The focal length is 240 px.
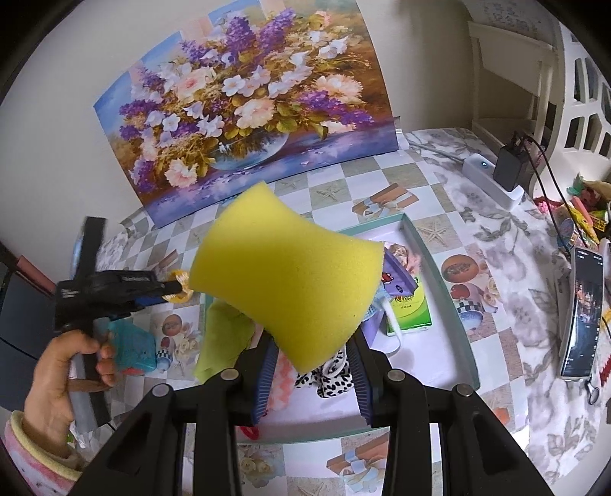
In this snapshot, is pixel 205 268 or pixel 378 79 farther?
pixel 378 79

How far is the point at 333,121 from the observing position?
360 mm

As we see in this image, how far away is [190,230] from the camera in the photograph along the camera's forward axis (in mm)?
452

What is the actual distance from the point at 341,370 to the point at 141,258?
536 millimetres

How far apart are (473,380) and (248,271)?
23.0 cm

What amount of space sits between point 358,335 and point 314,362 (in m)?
0.024

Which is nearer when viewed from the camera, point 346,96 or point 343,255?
point 343,255

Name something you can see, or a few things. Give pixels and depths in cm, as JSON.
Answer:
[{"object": "lime-green cloth", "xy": [225, 335], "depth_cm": 24.4}, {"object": "green tissue packet", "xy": [409, 308], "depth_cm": 22.4}, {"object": "yellow sponge", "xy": [286, 275], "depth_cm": 10.7}, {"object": "leopard-print cloth", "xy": [326, 381], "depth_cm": 19.8}, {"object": "tray", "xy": [436, 276], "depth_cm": 23.7}, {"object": "purple packet", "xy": [397, 275], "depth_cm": 20.7}]

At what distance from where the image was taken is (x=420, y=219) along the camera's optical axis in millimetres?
303

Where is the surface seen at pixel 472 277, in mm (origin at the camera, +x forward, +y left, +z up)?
(240, -202, -11)

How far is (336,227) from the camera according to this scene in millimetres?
336

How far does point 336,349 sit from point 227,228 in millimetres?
81

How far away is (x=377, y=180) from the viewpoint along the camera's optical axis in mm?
360

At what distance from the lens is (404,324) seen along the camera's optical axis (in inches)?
8.60

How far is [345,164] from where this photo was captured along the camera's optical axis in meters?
0.405

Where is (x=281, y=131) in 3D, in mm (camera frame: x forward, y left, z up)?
(373, 51, 250)

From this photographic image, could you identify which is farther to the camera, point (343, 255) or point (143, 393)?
point (143, 393)

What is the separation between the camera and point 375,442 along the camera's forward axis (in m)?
0.186
